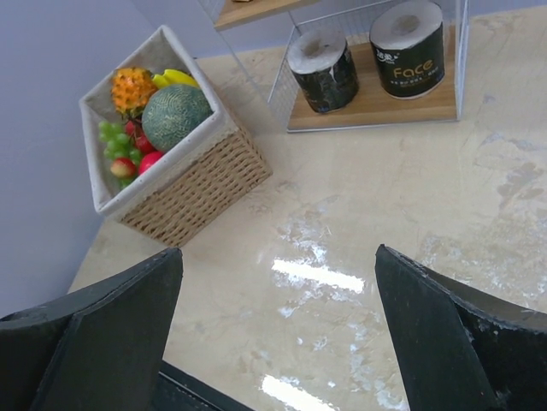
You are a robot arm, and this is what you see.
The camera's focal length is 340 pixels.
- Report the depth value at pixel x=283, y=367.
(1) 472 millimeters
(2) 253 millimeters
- (1) 472 millimeters
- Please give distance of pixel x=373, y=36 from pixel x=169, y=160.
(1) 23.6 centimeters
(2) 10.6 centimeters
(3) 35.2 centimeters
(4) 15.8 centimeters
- (3) 35.2 centimeters
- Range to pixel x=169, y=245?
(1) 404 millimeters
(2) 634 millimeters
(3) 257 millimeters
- (2) 634 millimeters
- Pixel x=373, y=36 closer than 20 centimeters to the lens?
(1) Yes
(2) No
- (2) No
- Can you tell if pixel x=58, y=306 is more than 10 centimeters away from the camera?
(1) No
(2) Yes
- (1) No
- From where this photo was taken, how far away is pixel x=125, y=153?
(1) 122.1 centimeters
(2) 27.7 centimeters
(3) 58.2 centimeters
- (3) 58.2 centimeters
